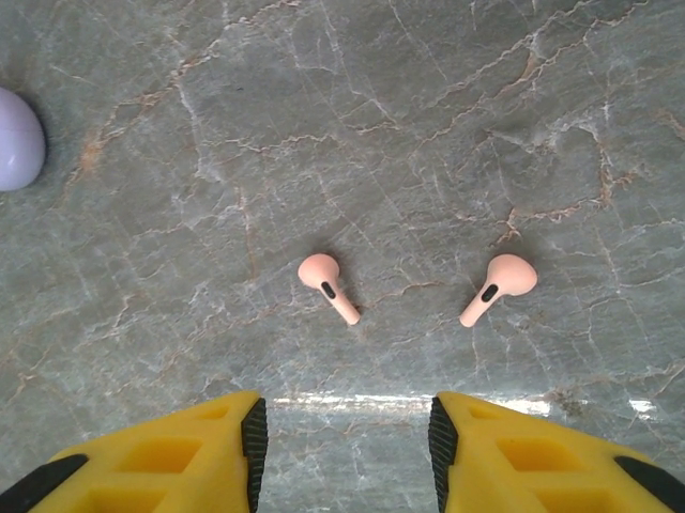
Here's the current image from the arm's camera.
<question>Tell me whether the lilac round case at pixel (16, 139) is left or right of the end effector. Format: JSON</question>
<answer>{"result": "left"}</answer>
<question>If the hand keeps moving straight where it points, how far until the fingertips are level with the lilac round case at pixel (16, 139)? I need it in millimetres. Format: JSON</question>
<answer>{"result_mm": 125}</answer>
